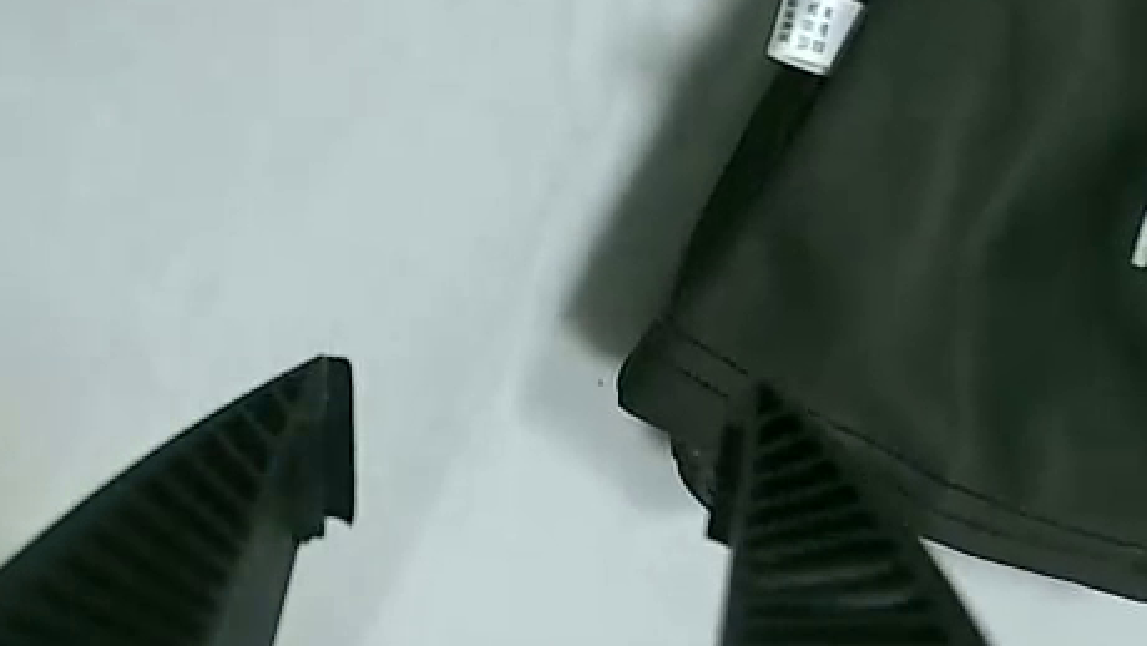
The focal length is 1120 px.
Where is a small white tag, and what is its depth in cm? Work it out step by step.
Pixel: (811, 28)
Edges: (775, 17), (846, 41)
Size in the image = sqrt((846 - 775)^2 + (41 - 17)^2) = 75 px
Actual size ≈ 1.4 cm
Distance from the camera = focal length * actual size / size in the image = 1120 * 1.4 / 75 = 20.9 cm
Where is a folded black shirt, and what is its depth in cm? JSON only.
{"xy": [988, 240], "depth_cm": 23.8}
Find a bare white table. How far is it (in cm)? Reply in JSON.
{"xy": [43, 13], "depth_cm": 21.8}
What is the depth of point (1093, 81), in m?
0.235
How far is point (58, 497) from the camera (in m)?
0.235
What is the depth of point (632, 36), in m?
0.237
